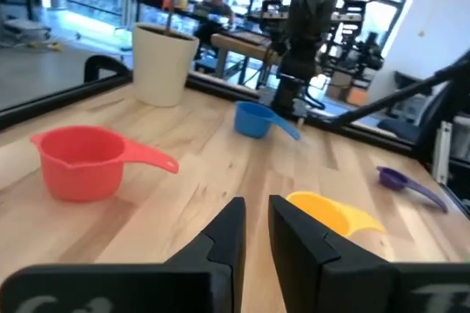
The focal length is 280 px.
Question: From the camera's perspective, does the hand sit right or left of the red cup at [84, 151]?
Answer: right

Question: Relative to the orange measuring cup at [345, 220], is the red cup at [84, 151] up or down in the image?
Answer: up

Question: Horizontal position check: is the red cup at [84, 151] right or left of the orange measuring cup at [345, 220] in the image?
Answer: left

